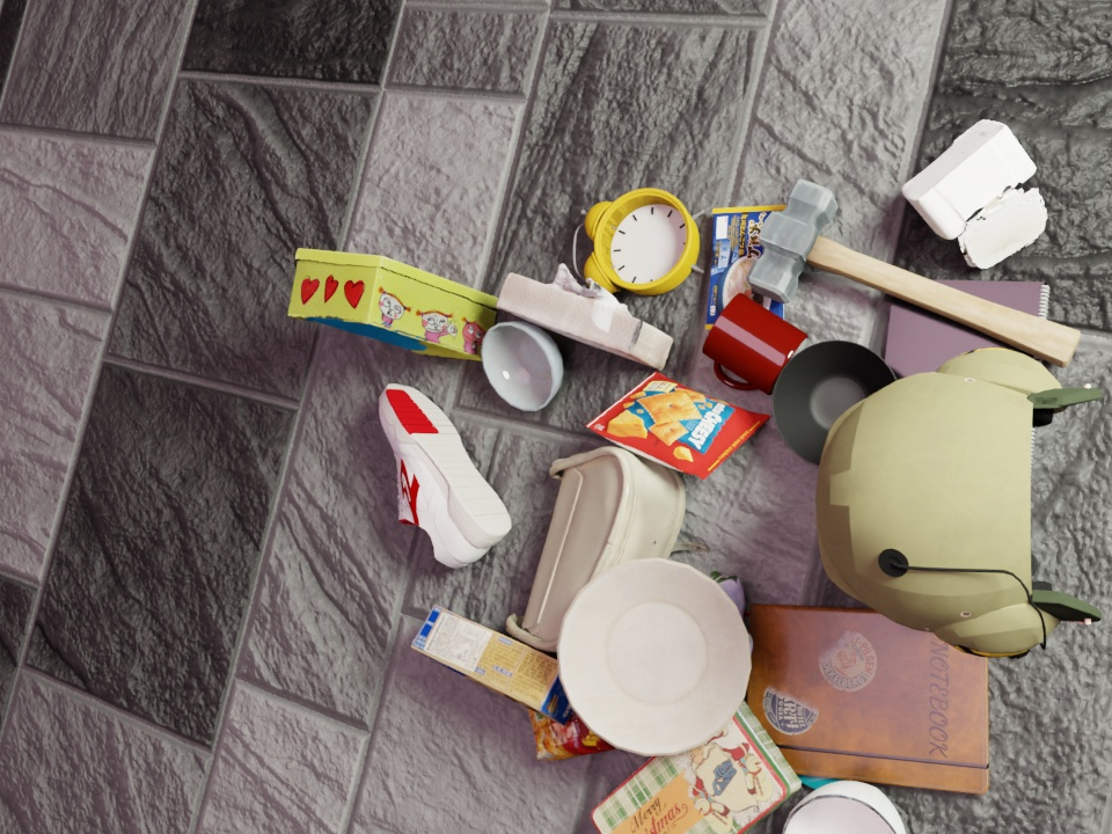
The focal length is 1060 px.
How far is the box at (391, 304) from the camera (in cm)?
119.1
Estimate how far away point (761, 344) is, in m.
1.06
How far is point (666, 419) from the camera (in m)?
1.08
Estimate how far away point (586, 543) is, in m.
1.07
